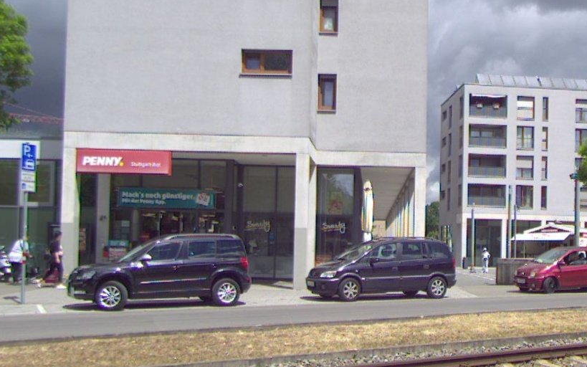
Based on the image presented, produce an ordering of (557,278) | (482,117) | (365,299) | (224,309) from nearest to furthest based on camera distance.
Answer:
(224,309) < (365,299) < (557,278) < (482,117)

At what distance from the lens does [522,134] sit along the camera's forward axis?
67049 mm

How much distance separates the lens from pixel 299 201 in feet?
74.9

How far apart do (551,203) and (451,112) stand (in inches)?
527

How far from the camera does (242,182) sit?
27874mm

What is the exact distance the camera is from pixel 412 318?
40.4 feet

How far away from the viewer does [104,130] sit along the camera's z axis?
2366 cm

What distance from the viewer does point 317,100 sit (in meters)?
26.4

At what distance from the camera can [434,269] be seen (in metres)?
19.8

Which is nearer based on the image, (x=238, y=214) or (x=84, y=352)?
(x=84, y=352)

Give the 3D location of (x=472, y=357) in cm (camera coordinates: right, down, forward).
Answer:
(237, 221, 902)

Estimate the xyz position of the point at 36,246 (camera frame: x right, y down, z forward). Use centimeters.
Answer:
(-754, 183, 2217)

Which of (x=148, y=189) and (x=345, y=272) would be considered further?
(x=148, y=189)

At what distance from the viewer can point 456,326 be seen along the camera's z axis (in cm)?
1114

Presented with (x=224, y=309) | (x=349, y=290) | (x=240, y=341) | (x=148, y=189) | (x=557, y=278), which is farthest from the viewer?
(x=148, y=189)

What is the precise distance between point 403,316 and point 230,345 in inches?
166

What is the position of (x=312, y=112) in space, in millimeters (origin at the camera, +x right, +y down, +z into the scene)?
(751, -2466, 25776)

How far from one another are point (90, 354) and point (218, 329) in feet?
8.48

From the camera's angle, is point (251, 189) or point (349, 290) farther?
point (251, 189)

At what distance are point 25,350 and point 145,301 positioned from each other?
26.9ft

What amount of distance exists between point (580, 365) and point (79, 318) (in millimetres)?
9135

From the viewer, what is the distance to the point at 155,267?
1668cm

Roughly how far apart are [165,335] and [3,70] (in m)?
46.4
